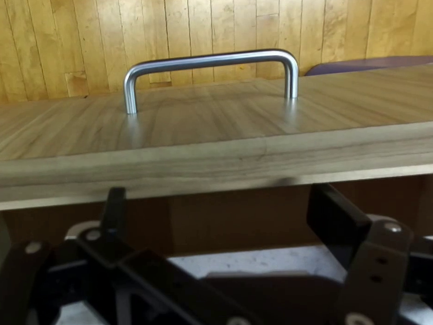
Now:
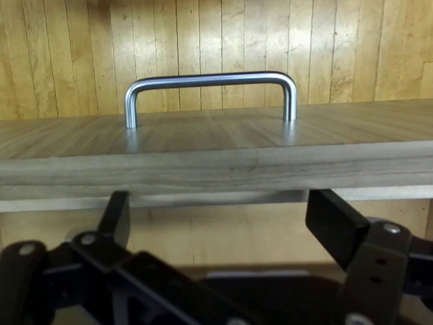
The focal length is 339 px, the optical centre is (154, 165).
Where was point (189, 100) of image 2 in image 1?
[178, 49]
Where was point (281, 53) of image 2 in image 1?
out of view
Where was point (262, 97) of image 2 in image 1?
[254, 42]
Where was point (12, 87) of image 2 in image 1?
out of view
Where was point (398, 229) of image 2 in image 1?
on the gripper
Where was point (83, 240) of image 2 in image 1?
on the gripper
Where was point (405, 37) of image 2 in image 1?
out of view
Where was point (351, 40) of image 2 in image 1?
out of view
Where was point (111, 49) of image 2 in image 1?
out of view
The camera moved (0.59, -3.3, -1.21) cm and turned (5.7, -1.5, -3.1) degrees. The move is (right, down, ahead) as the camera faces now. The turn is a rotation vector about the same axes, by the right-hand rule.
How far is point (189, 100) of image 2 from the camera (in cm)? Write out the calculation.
Match in image 1: (178, 49)
Lens distortion: small
With the camera's turn undone = (178, 49) rotated by (-5.7, 1.5, 3.1) degrees = (191, 87)
Shift in y = 87 - 100 = -13 px
Pixels from centre = 87 - 165 = -78 px
Depth = (focal length * move down - pixels from centre * move ahead) / shift = (339 * (-3.3) - (-78) * (-1.21)) / (-13) = (-1118.7 - 94.38) / (-13) = -1213.08 / (-13) = 93.3 cm
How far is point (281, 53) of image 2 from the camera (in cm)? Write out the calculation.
Match in image 1: out of view, so can't triangulate
Depth ≈ 89.0 cm
